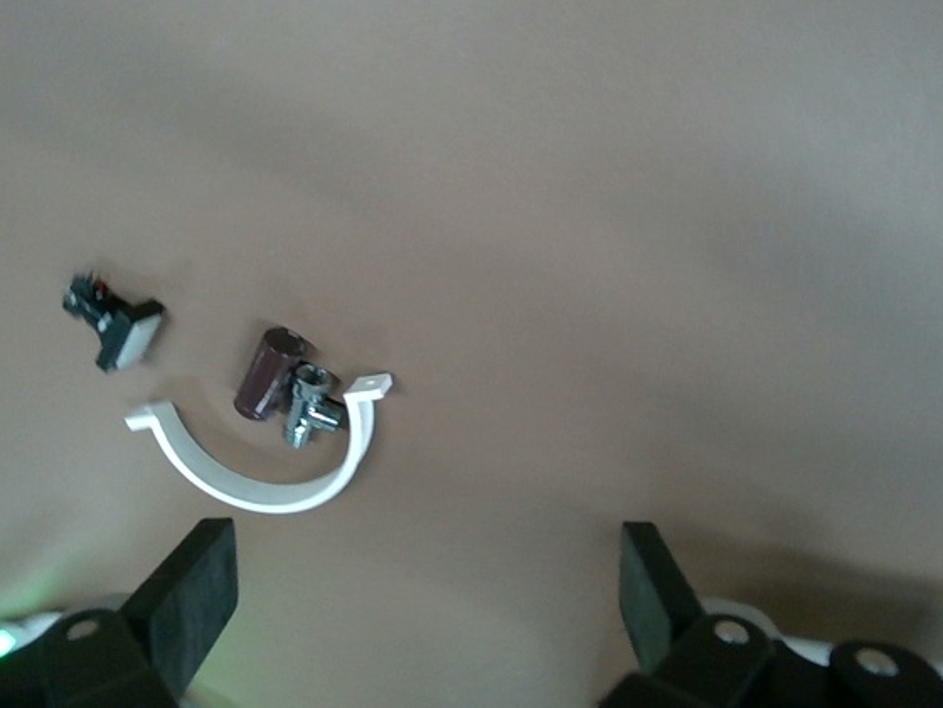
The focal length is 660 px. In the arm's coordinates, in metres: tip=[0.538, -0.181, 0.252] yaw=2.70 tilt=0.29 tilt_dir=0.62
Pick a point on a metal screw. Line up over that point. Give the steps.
Metal screw: pixel (876, 661)
Spot straight below the gripper: (510, 273)
Gap right in the image ≈ 0.079 m
Gap up in the image ≈ 0.031 m, ignoring height (the point only appears below the landing spot because of the viewpoint)
Image right, in the arm's axes = (cos(yaw), sin(yaw)) = (cos(2.70), sin(2.70)) = (-0.904, 0.427)
Image up, in the arm's axes = (-sin(yaw), cos(yaw)) = (-0.427, -0.904)
Move = gap right · image right + gap up · image up = 0.079 · (-0.904, 0.427) + 0.031 · (-0.427, -0.904) = (-0.085, 0.006) m
New position = tip + move = (0.538, -0.181) + (-0.085, 0.006) = (0.453, -0.175) m
Distance to move = √((-0.085)² + 0.006²) = 0.085 m
Lined up before the move (within 0.02 m)? 0.085 ≥ 0.02, so no
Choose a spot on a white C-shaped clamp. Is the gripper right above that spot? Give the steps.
White C-shaped clamp: pixel (255, 496)
Spot straight below the gripper: (510, 273)
Gap right in the image ≈ -0.189 m
Gap up in the image ≈ -0.174 m
Image right, in the arm's axes = (cos(yaw), sin(yaw)) = (cos(2.70), sin(2.70)) = (-0.904, 0.427)
Image up, in the arm's axes = (-sin(yaw), cos(yaw)) = (-0.427, -0.904)
Move = gap right · image right + gap up · image up = -0.189 · (-0.904, 0.427) + (-0.174) · (-0.427, -0.904) = (0.245, 0.077) m
New position = tip + move = (0.538, -0.181) + (0.245, 0.077) = (0.783, -0.104) m
Distance to move = √(0.245² + 0.077²) = 0.257 m
Lined up (within 0.02 m)? 0.257 ≥ 0.02, so no
